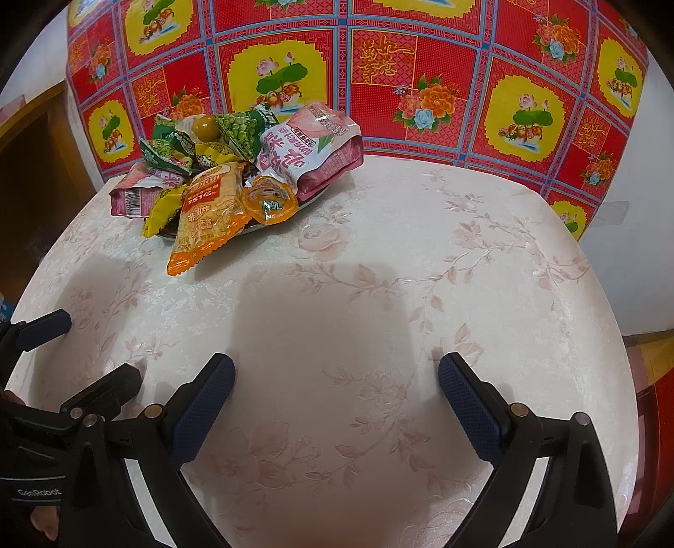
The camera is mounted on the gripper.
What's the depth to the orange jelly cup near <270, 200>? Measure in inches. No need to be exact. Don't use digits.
Six inches.

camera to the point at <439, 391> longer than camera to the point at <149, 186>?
No.

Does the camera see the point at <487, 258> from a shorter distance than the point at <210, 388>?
No.

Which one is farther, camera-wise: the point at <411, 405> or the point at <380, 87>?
The point at <380, 87>.

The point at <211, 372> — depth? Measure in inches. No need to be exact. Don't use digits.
Four inches.

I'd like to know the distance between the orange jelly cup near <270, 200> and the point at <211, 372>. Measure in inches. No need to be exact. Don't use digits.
Four inches.

